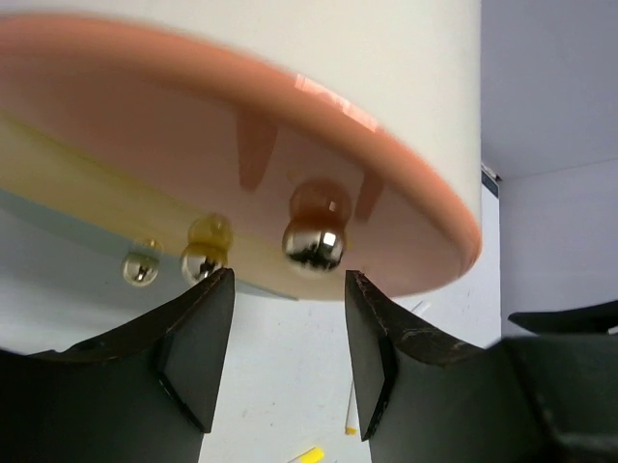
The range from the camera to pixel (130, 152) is 115 mm.
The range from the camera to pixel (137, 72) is 82 mm.
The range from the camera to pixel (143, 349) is 70 mm.
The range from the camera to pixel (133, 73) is 82 mm.
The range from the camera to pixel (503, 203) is 932 mm.
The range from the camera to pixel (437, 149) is 112 mm.
